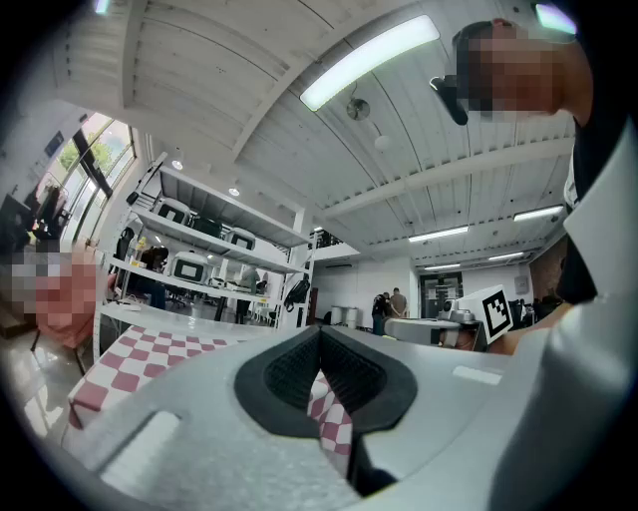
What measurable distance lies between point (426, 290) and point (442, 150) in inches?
258.99

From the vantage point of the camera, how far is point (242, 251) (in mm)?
1375

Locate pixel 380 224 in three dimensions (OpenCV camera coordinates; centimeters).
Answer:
(149.6, -70.0, 343.8)

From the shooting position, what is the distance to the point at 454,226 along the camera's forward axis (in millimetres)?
2906

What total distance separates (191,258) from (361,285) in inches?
210.81

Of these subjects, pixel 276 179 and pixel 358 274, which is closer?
pixel 276 179

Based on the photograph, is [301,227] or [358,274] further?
[358,274]

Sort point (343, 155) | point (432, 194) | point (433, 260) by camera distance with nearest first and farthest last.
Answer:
point (343, 155), point (432, 194), point (433, 260)

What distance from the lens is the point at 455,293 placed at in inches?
205.88

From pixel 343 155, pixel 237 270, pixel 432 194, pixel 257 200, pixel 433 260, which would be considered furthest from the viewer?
pixel 237 270

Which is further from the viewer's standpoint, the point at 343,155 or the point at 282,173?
the point at 282,173

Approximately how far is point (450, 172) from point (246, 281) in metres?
5.016

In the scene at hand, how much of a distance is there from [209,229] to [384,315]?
14.445 ft

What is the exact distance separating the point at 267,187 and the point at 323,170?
37.06 inches

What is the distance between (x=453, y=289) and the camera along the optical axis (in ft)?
17.516

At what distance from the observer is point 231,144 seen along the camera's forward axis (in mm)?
1757

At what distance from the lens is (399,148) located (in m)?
1.624

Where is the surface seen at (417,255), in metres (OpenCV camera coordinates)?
(3.608, 0.104, 4.916)

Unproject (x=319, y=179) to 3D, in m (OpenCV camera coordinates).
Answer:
(0.025, -1.254, 2.401)

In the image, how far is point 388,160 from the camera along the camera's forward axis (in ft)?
6.041

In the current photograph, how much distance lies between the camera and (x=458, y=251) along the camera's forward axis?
4.023m

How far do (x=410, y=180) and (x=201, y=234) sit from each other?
272.7 cm

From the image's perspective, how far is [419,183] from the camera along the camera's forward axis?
188.9 centimetres
